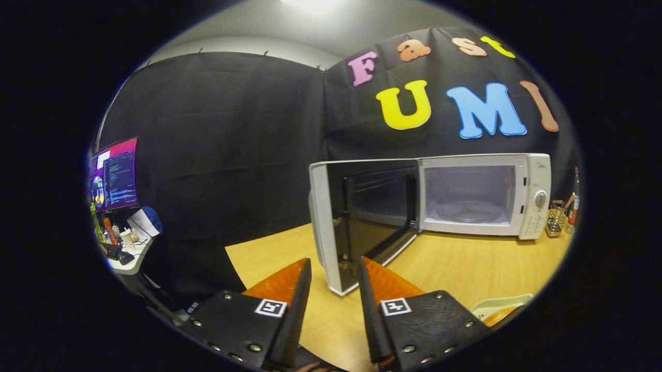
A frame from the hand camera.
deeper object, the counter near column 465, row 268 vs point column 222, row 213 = point column 222, row 213
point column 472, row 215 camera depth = 38 centimeters
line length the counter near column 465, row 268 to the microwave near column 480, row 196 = 40 centimeters
